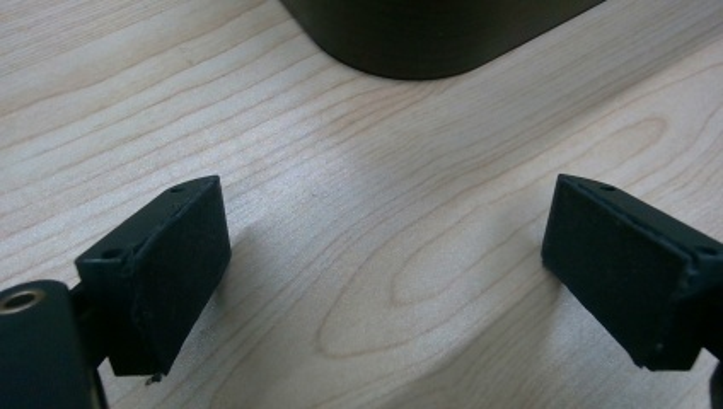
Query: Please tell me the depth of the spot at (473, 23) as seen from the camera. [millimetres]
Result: 102 mm from the camera.
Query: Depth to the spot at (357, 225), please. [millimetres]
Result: Maybe 101 mm.
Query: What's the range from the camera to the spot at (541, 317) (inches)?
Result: 3.6 in from the camera.
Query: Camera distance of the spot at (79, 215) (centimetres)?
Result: It's 10.2 cm away.
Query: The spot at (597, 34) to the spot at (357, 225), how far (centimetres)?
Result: I get 11.2 cm.
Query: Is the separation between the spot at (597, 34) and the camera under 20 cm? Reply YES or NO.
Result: YES.
